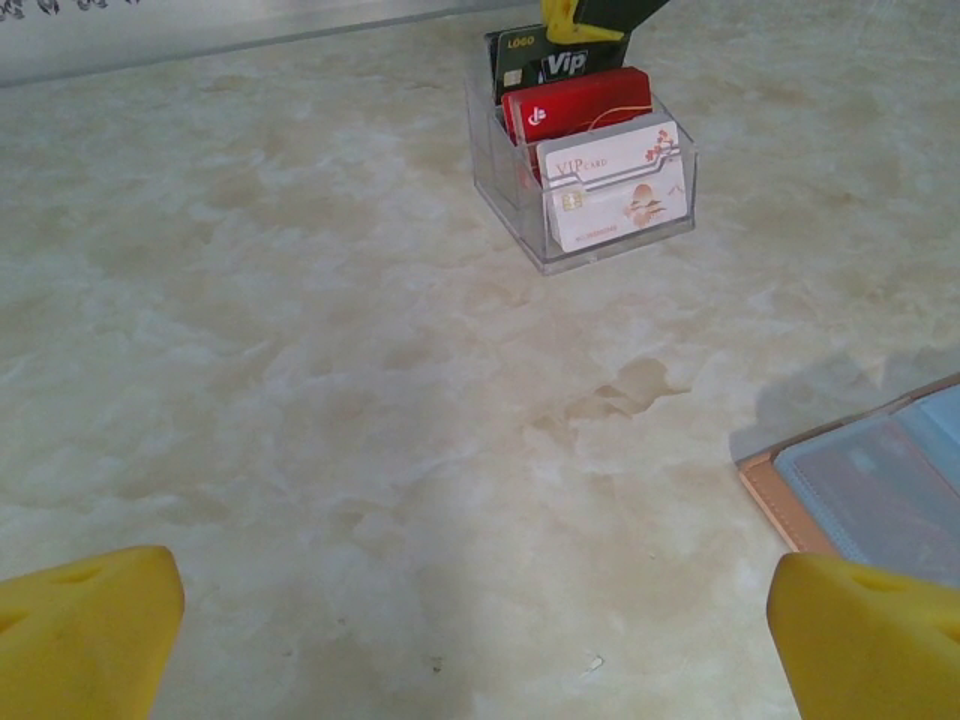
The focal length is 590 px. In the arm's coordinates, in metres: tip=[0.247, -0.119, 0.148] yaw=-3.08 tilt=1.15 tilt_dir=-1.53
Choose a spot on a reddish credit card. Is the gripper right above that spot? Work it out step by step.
Reddish credit card: at (594, 101)
Going straight down, the gripper lands: below the picture
Offset right in the picture: about 0.071 m
Offset up in the picture: about 0.297 m
Picture right, in the arm's axes = (cos(yaw), sin(yaw)) = (cos(-3.08), sin(-3.08)) = (-0.998, -0.062)
Picture up, in the arm's axes = (-sin(yaw), cos(yaw)) = (0.062, -0.998)
Move = offset right * picture right + offset up * picture up = 0.071 * (-0.998, -0.062) + 0.297 * (0.062, -0.998) = (-0.052, -0.301) m
Goal = tip + move = (0.247, -0.119) + (-0.052, -0.301) = (0.195, -0.420) m
Distance to move = sqrt((-0.052)^2 + (-0.301)^2) = 0.305 m
Lined up (within 0.02 m)? 0.305 >= 0.02, so no
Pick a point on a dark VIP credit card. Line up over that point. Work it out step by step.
Dark VIP credit card: at (525, 59)
Going straight down, the gripper lands: below the picture
Offset right in the picture: about 0.031 m
Offset up in the picture: about 0.312 m
Picture right, in the arm's axes = (cos(yaw), sin(yaw)) = (cos(-3.08), sin(-3.08)) = (-0.998, -0.062)
Picture up, in the arm's axes = (-sin(yaw), cos(yaw)) = (0.062, -0.998)
Move = offset right * picture right + offset up * picture up = 0.031 * (-0.998, -0.062) + 0.312 * (0.062, -0.998) = (-0.012, -0.313) m
Goal = tip + move = (0.247, -0.119) + (-0.012, -0.313) = (0.235, -0.432) m
Distance to move = sqrt((-0.012)^2 + (-0.313)^2) = 0.313 m
Lined up before moving (within 0.02 m)? 0.313 >= 0.02, so no
